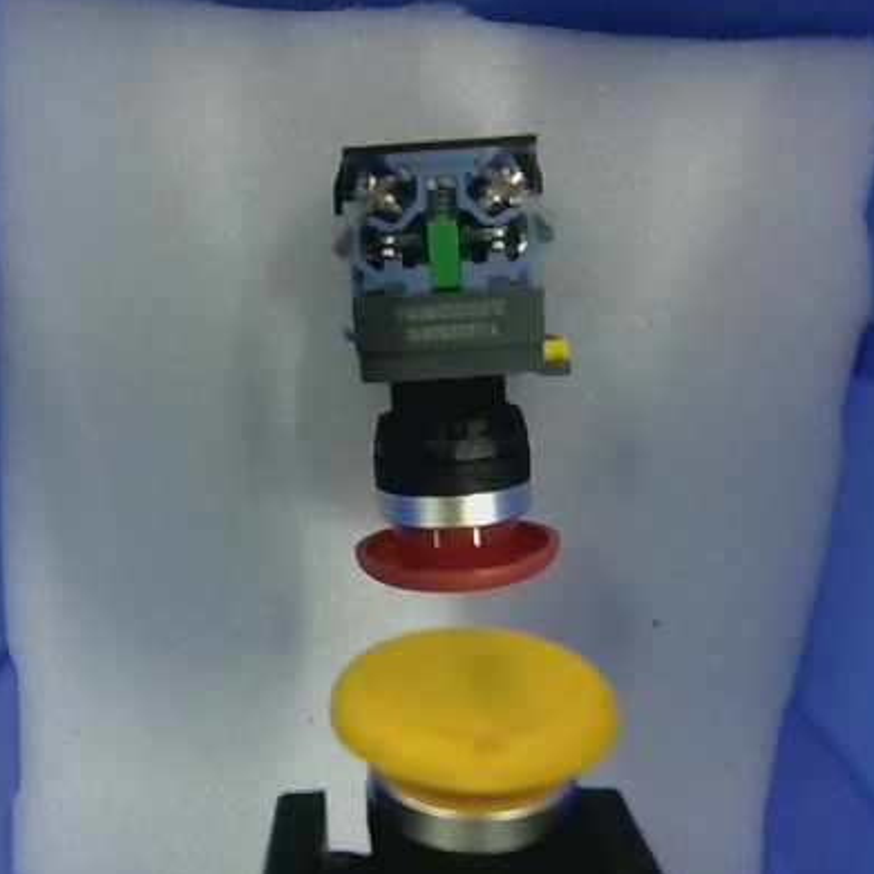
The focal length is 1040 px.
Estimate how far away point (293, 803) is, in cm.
15.3
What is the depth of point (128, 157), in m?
0.20
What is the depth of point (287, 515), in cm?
21.6
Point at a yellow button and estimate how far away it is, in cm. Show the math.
Pixel: (468, 716)
Endpoints: (331, 717), (618, 717)
Apparent size = 618 - 331 = 287 px
Actual size ≈ 4.0 cm
Depth = focal length * actual size / apparent size = 1040 * 4.0 / 287 = 14.5 cm
